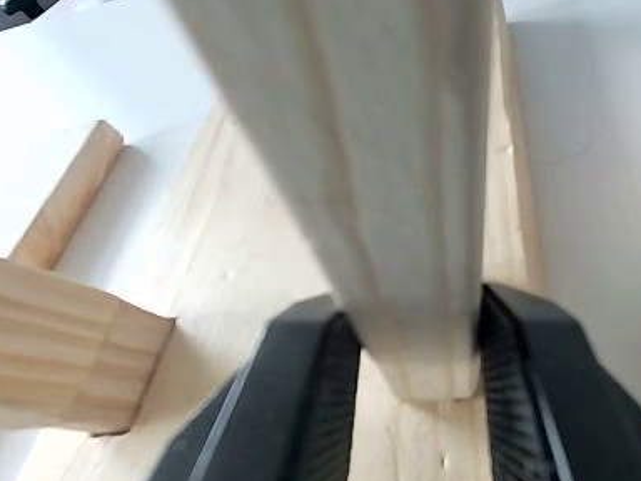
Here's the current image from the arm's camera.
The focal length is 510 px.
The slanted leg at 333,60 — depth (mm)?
approximately 51 millimetres

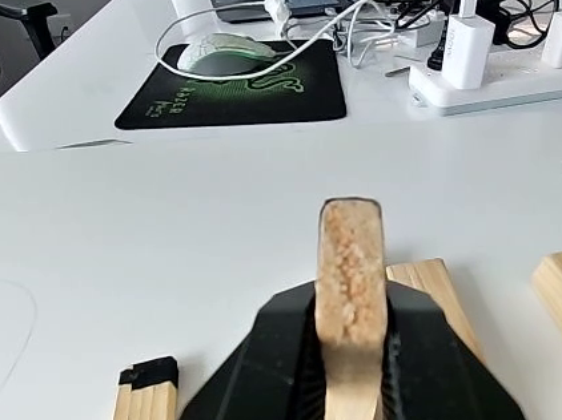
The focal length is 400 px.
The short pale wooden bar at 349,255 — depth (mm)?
approximately 81 millimetres

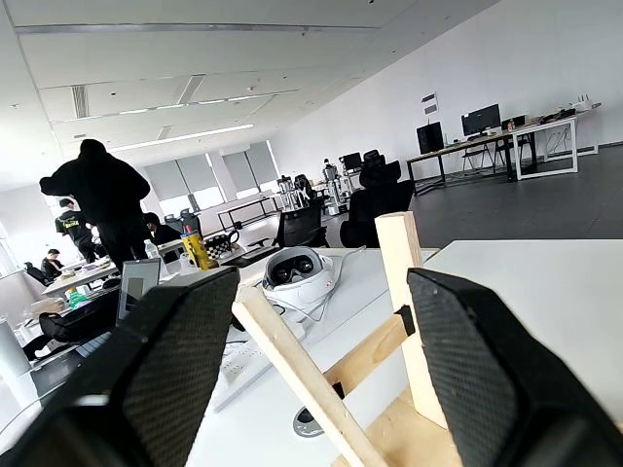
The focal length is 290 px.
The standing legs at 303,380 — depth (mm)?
approximately 209 millimetres

